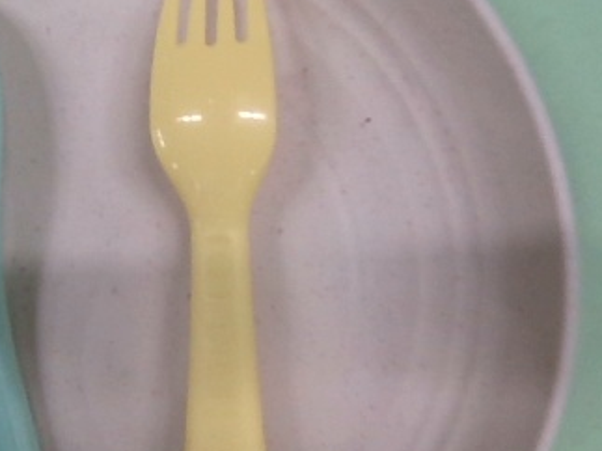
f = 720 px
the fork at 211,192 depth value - 16.1 cm
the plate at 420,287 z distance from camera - 17.0 cm
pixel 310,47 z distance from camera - 16.8 cm
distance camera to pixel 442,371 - 17.1 cm
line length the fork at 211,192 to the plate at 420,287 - 5.3 cm
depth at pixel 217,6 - 16.2 cm
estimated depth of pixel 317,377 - 16.9 cm
